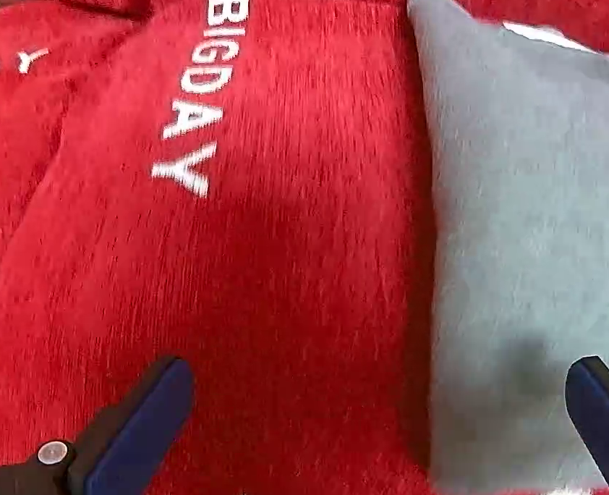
Can you tell how far the spot at (95,51) is from the camera (inches)? Reply in plain English.
Answer:
Roughly 12.3 in from the viewpoint.
Can you tell how far the spot at (168,271) is from the camera (inches)? Reply in plain English.
Answer:
Roughly 7.4 in from the viewpoint.
Can you tell how far the spot at (485,267) is from the camera (inches)? Reply in plain English.
Answer:
Roughly 5.6 in from the viewpoint.
Can you tell how far the spot at (497,255) is from the camera (inches)? Reply in plain English.
Answer:
Roughly 5.7 in from the viewpoint.
